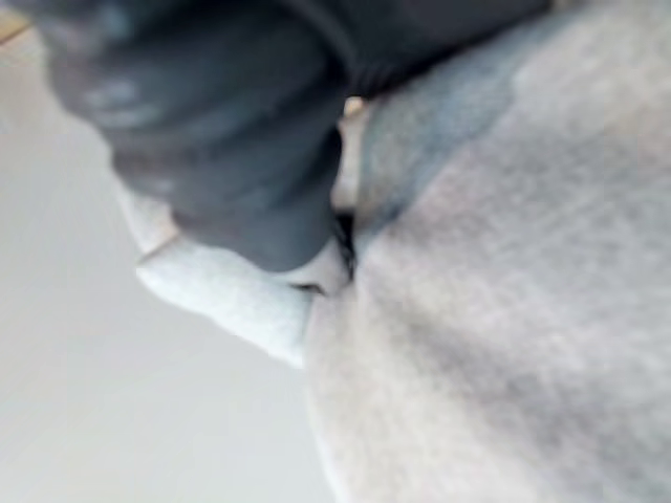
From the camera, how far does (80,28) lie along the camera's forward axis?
0.041 metres

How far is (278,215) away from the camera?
0.251 feet

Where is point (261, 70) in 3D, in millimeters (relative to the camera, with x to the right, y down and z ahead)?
(-11, -32, 53)

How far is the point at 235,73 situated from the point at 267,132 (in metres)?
0.011

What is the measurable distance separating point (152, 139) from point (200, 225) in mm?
26

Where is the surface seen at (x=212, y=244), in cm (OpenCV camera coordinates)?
(-3.2, -0.5, 8.7)

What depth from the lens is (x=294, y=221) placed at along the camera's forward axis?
0.080m

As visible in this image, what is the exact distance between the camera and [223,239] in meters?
0.083

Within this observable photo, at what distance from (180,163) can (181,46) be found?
0.020 metres

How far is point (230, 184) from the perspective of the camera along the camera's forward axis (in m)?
0.064

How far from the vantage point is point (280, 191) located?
71mm

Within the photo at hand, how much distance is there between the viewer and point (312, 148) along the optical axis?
6.9 cm

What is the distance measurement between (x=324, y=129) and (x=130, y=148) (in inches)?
1.48

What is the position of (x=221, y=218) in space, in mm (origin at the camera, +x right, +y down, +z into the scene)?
(-25, -10, 74)

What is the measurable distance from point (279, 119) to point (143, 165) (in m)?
0.027

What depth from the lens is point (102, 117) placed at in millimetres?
52

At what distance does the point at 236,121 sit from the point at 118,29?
0.019 meters

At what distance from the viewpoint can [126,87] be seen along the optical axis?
47 mm
